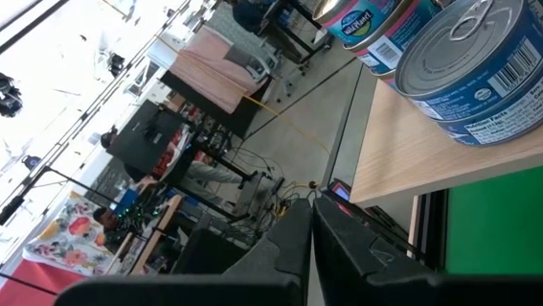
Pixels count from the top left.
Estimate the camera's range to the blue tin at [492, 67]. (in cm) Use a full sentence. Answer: Looking through the camera, the blue tin at [492, 67] is about 16.6 centimetres away.
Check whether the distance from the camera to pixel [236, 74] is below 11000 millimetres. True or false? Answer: true
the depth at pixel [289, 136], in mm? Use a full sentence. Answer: Pixel [289, 136] sits 3653 millimetres from the camera.
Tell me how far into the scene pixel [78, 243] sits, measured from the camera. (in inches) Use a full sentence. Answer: The z-distance from the camera to pixel [78, 243] is 132.6 inches.
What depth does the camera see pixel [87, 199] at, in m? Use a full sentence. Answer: The estimated depth of pixel [87, 199] from the camera is 3.531 metres.
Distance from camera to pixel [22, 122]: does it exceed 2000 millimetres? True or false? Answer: true
